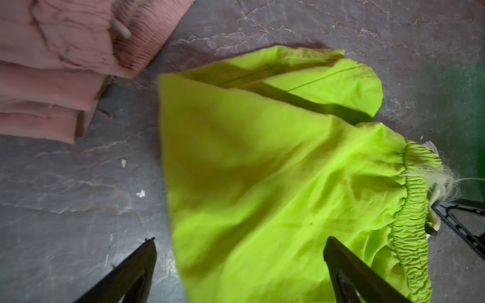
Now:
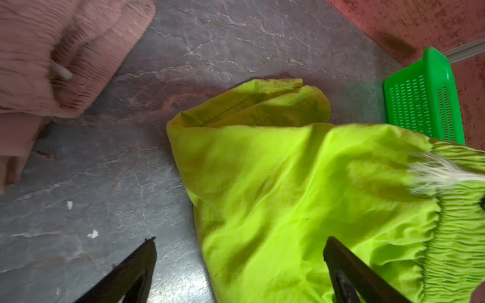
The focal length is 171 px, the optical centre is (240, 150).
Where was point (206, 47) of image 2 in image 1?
[262, 12]
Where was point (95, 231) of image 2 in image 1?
[142, 191]
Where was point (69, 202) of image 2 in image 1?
[123, 161]
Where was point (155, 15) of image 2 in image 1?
out of view
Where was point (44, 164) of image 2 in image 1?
[105, 122]
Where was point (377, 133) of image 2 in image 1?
moved
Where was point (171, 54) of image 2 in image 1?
[224, 19]
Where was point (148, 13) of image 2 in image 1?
out of view
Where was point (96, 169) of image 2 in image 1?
[146, 132]
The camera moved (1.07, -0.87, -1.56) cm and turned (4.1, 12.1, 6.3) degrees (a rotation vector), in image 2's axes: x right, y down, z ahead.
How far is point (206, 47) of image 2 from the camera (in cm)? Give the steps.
In image 1: (262, 12)
Lens distortion: small, but non-square pixels can throw off triangulation
Estimated depth: about 21.1 cm
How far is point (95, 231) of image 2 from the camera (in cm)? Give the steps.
In image 1: (142, 191)
Lens distortion: small, but non-square pixels can throw off triangulation
Estimated depth: about 14.3 cm
